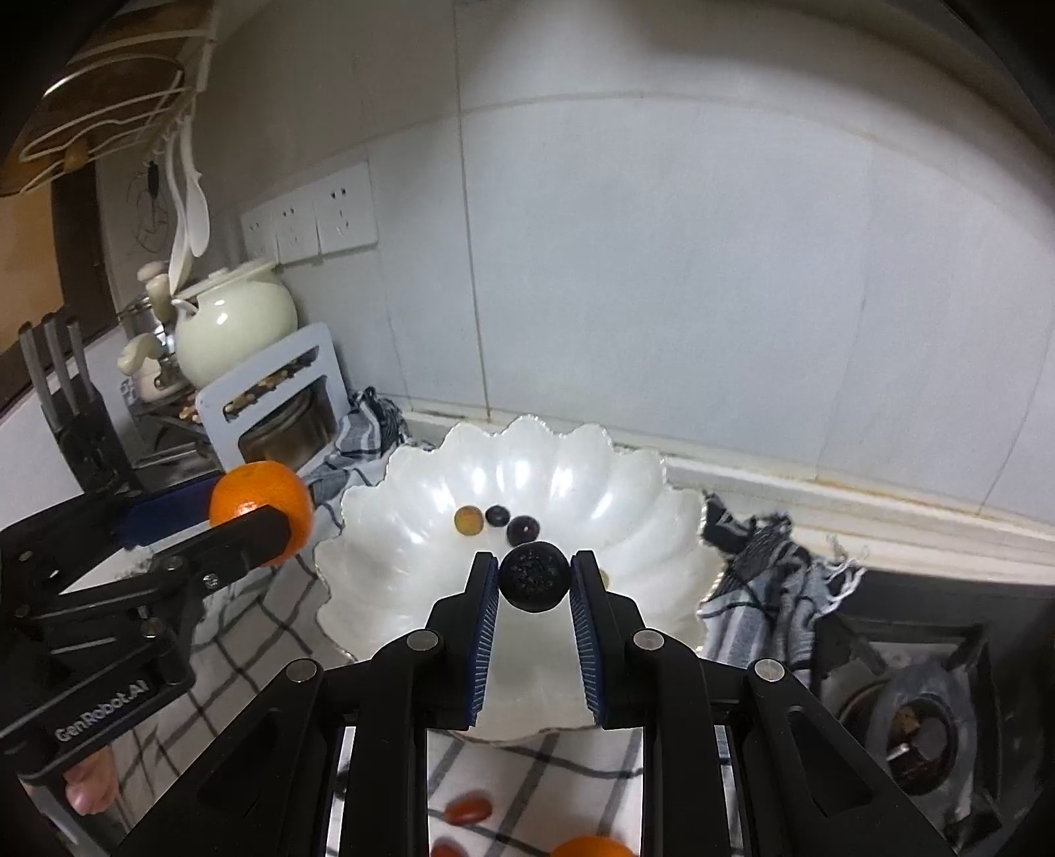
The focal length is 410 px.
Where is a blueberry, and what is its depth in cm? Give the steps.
Location: (533, 572)
Opposite edges: (534, 541), (534, 612)
Span in the image = 612 - 541 = 71 px
True span: about 2.2 cm
Depth = focal length * true span / span in the image = 410 * 2.2 / 71 = 12.7 cm
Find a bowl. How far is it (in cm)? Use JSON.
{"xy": [397, 554], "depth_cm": 31.6}
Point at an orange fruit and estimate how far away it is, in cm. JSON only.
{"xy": [250, 486], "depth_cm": 12.2}
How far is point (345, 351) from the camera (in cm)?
45.4
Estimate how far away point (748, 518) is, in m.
0.34
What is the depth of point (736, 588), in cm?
27.5
